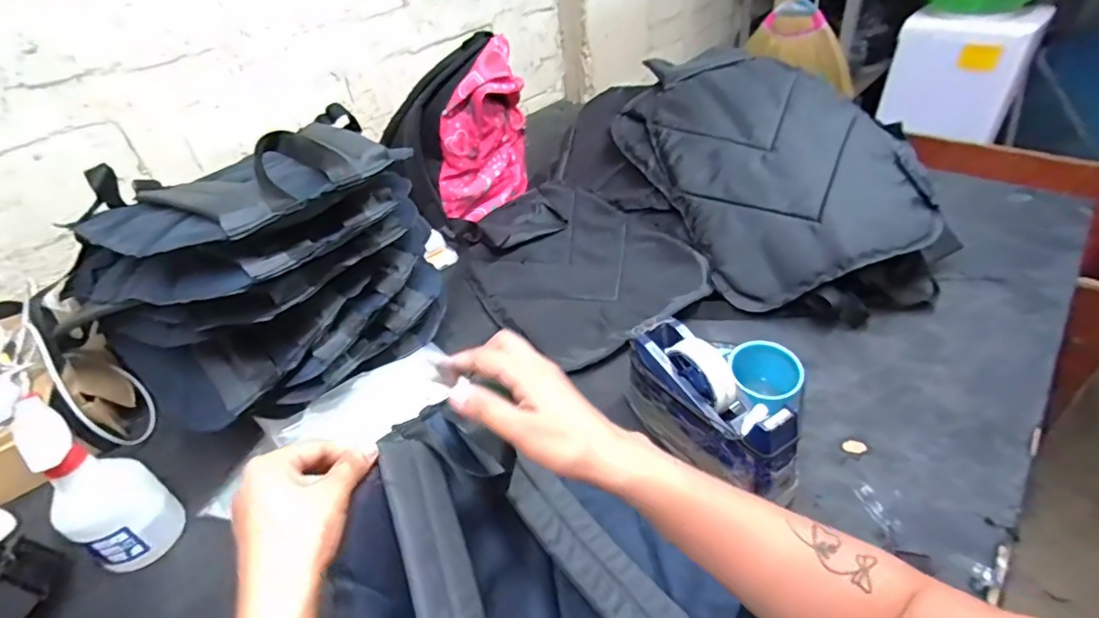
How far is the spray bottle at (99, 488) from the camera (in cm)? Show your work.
Endpoints: (11, 422), (172, 547)
Physical size ≈ 19.6 cm
Size in pixels = √((172 - 11)² + (547 - 422)²) = 204 px
Focal length ≈ 520 px
Depth = focal length · physical size / size in pixels = 520 · 19.6 / 204 = 50.0 cm
